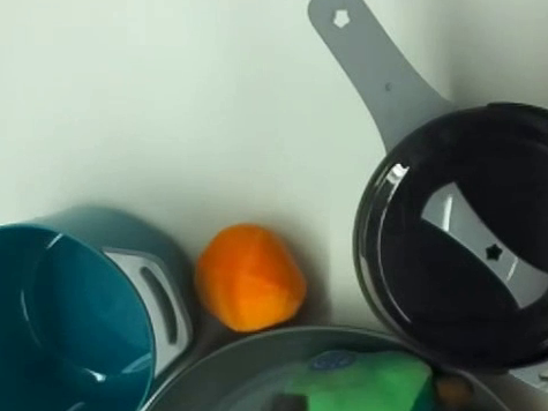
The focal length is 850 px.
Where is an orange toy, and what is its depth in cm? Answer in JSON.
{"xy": [252, 282], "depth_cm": 42.1}
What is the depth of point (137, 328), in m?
0.477
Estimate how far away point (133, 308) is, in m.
0.474
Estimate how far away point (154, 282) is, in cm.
39.2
